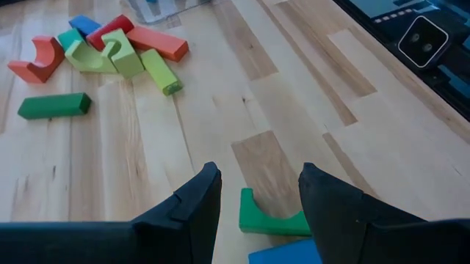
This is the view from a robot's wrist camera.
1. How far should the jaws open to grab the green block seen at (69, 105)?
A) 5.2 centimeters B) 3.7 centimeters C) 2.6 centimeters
C)
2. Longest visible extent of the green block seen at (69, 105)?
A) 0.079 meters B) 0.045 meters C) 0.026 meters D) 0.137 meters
A)
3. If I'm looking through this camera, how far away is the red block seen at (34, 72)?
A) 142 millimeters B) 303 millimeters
B)
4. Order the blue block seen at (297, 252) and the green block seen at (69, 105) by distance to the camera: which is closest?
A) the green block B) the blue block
B)
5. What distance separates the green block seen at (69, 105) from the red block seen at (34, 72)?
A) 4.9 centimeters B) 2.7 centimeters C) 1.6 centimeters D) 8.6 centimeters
D)
